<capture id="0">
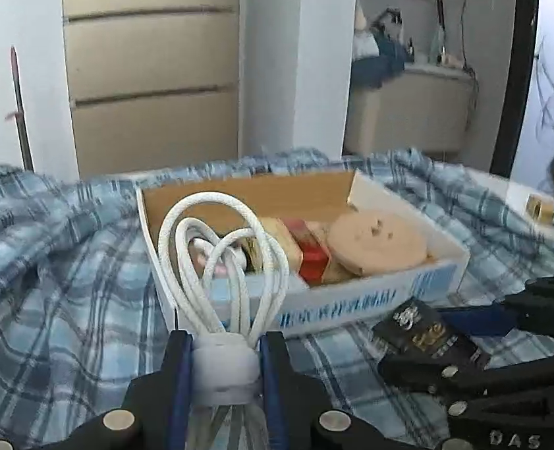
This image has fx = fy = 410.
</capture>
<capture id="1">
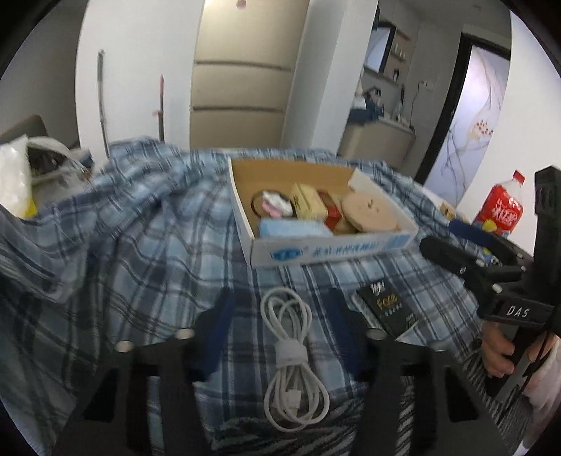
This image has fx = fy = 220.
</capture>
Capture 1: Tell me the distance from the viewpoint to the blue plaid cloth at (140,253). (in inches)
7.5 inches

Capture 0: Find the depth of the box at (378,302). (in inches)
10.9 inches

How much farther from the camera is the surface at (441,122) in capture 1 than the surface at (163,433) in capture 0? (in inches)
50.3 inches

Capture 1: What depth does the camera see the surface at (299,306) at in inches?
6.5 inches

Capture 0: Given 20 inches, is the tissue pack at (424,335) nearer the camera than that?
Yes

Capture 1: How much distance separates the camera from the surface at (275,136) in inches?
44.5 inches

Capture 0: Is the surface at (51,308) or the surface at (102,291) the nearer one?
The surface at (51,308)

